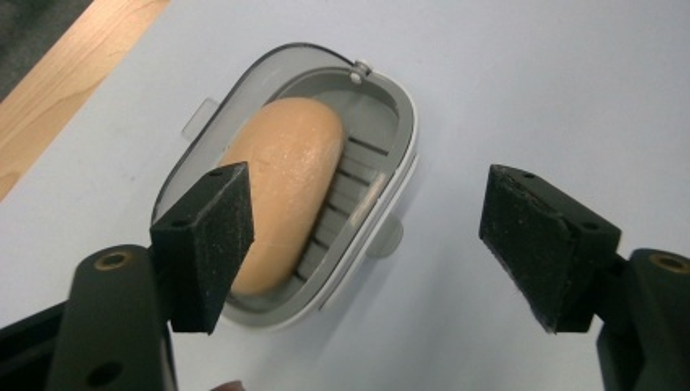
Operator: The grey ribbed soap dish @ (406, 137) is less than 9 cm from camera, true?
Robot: No.
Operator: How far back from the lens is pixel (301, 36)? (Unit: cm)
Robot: 22.5
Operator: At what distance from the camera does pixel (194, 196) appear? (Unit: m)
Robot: 0.084
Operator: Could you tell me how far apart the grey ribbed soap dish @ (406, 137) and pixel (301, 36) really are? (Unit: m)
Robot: 0.106
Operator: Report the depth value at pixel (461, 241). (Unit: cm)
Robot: 20.1
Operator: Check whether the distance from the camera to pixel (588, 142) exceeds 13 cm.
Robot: Yes.
